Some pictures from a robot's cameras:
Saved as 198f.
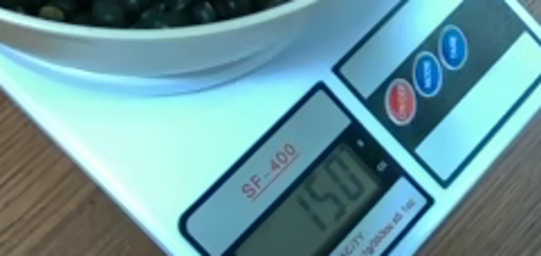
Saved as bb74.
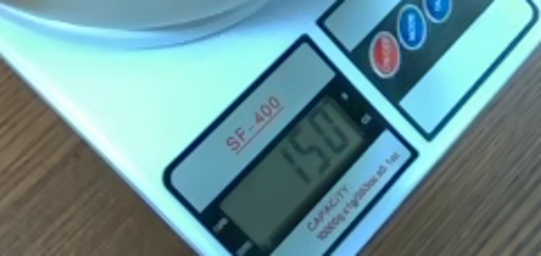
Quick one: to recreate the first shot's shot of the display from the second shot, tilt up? yes
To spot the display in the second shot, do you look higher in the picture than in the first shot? yes
